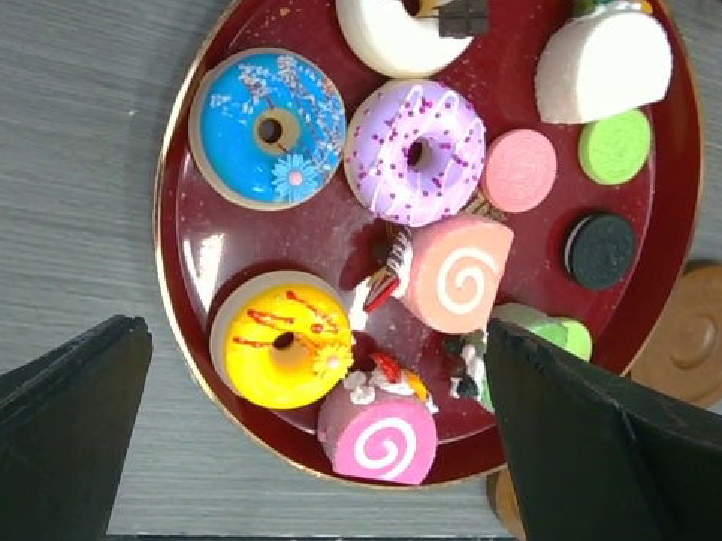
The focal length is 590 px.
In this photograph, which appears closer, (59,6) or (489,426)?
(59,6)

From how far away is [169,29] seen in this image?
0.809 feet

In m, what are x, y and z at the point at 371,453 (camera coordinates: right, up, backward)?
(0.005, -0.092, -0.298)

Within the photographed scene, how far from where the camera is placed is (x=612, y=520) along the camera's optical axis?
89 mm

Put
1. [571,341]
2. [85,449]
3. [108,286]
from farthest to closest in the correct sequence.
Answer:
[571,341], [108,286], [85,449]

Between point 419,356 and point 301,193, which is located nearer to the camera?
point 301,193

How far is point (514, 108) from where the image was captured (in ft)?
1.02

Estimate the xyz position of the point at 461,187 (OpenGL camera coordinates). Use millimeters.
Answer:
(46, 39, -276)

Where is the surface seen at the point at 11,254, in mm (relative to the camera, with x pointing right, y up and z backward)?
(-154, 7, -248)

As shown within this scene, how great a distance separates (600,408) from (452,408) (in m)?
0.27

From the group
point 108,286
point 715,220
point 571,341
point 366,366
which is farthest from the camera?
point 715,220

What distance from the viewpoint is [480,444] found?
357mm

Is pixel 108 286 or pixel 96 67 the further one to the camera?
pixel 108 286

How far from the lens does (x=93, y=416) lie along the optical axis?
112mm

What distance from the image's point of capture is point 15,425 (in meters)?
0.08

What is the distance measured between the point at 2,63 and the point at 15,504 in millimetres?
210

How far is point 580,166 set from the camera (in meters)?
0.34

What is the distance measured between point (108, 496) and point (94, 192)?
170mm

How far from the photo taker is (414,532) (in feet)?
1.23

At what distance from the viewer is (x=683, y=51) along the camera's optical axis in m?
0.31

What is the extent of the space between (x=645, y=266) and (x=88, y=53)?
1.075 feet

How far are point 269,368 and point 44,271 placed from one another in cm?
11.1

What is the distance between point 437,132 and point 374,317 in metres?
0.10
